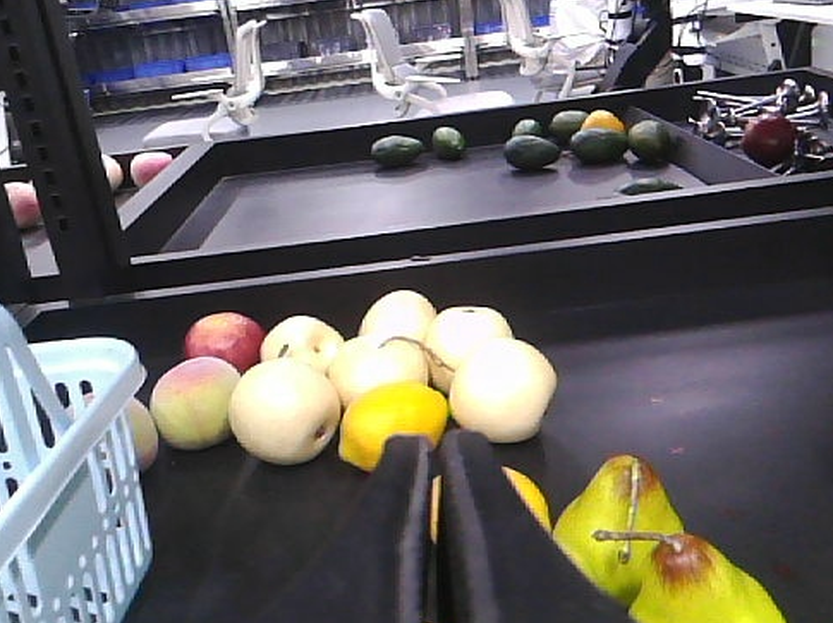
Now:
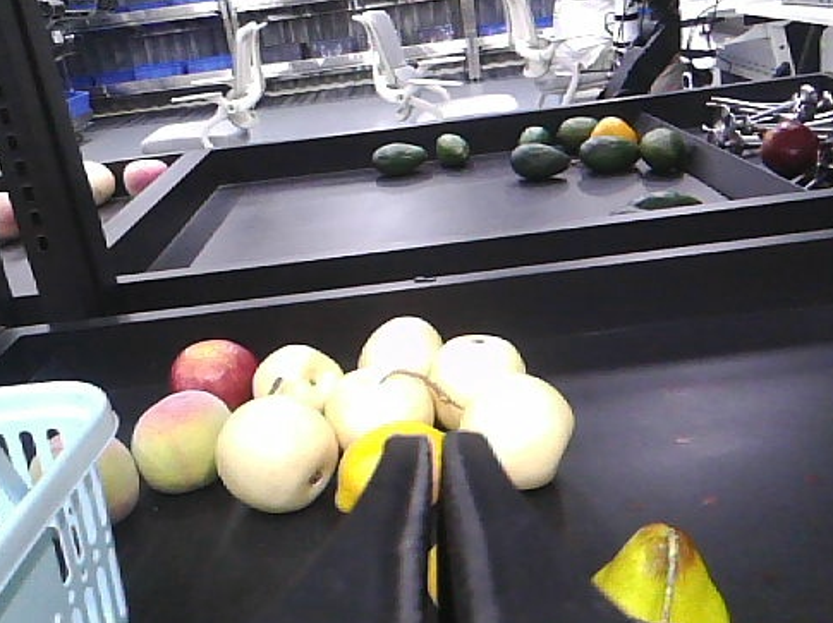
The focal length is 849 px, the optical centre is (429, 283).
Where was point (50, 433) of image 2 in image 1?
[83, 384]
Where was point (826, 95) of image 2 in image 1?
[808, 89]
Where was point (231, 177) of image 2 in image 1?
[233, 169]
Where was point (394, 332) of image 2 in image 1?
[391, 304]
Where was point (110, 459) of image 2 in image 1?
[132, 416]
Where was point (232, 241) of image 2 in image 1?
[238, 226]
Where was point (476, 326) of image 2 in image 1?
[468, 299]
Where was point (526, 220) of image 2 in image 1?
[517, 205]
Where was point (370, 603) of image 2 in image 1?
on the gripper
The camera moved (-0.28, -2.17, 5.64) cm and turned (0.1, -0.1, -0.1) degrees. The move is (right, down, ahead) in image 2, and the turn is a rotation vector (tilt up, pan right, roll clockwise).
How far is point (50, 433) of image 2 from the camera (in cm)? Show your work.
In image 1: (83, 384)
Lens distortion: small
Without the rotation = (83, 384) rotated by (-0.1, 0.1, 0.1) degrees = (84, 385)
Parallax in y = 385 - 433 = -48 px
Pixels from centre = 385 - 283 = 102 px
Depth = (focal length * move down - pixels from centre * move ahead) / parallax = (849 * (-2.17) - 102 * 5.64) / (-48) = (-1842.33 - 575.28) / (-48) = -2417.61 / (-48) = 50.4 cm
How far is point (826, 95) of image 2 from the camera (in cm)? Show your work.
In image 1: (808, 89)
Lens distortion: small
Without the rotation = (808, 89) rotated by (-0.1, 0.1, 0.1) degrees = (810, 91)
Parallax in x = 810 - 826 = -16 px
Pixels from centre = 810 - 429 = 381 px
Depth = (focal length * move right - pixels from centre * move ahead) / parallax = (849 * (-0.28) - 381 * 5.64) / (-16) = (-237.72 - 2148.84) / (-16) = -2386.56 / (-16) = 149.2 cm
